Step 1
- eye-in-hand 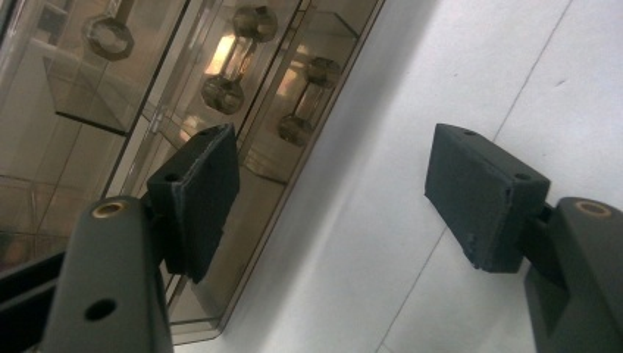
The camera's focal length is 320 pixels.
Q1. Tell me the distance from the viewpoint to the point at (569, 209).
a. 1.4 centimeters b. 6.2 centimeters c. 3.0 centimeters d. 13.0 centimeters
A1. b

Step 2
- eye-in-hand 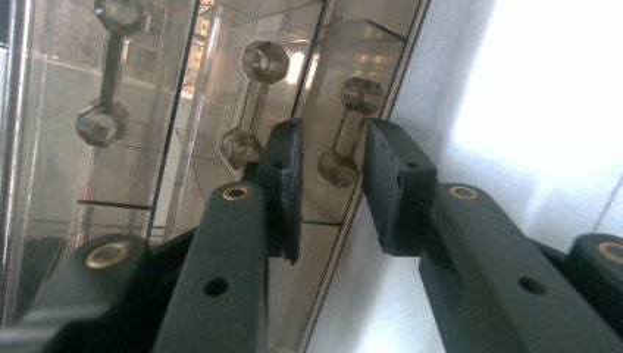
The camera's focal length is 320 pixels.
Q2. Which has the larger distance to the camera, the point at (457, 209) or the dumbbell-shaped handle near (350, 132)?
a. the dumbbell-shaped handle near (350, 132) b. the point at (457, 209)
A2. a

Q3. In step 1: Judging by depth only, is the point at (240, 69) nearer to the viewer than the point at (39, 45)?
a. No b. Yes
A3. a

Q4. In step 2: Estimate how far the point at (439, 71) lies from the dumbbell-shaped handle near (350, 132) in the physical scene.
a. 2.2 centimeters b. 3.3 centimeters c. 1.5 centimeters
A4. b

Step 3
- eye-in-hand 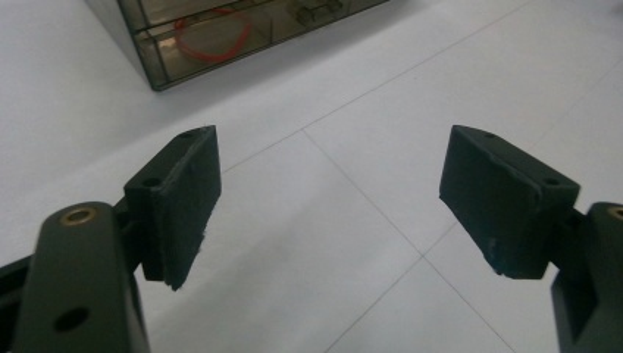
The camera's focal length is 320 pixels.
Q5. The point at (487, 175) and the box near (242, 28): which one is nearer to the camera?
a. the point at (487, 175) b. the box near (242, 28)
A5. a

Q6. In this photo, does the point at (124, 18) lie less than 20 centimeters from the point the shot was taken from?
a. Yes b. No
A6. a

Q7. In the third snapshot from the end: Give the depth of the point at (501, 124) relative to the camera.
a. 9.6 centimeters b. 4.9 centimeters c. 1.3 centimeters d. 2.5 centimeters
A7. a

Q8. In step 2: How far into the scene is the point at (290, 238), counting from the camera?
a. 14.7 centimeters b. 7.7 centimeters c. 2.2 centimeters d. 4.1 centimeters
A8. b

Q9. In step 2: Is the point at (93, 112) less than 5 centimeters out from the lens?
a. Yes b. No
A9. b

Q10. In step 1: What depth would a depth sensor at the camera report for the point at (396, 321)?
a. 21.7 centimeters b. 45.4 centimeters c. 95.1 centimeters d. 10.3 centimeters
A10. d

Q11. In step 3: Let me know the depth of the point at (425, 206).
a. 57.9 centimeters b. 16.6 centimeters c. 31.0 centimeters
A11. b

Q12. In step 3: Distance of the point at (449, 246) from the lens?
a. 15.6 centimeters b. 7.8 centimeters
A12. a

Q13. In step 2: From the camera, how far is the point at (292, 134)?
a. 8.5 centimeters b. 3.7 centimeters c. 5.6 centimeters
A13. a

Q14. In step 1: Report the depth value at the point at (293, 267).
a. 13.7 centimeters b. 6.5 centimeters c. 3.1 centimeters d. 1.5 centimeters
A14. a

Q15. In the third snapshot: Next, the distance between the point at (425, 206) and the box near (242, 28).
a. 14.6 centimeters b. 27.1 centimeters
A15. a

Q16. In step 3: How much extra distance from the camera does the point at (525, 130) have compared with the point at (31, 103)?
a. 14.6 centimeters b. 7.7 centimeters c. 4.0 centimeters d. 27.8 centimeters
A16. c

